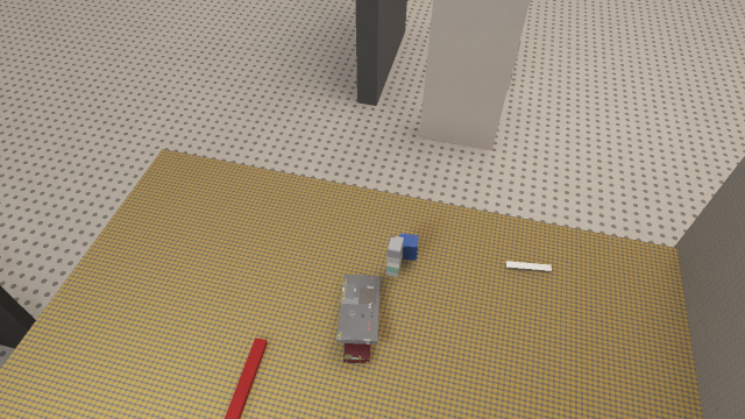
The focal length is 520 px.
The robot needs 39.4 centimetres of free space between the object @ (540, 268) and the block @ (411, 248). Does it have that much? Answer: no
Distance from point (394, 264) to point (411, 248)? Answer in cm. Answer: 5.4
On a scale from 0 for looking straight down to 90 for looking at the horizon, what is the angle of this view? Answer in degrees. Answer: 40
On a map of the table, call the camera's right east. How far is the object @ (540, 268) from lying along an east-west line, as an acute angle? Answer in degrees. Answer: 6
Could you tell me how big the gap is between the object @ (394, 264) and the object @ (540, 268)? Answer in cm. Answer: 21.1
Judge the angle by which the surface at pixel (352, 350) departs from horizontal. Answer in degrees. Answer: 0
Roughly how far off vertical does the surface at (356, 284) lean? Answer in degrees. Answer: 80
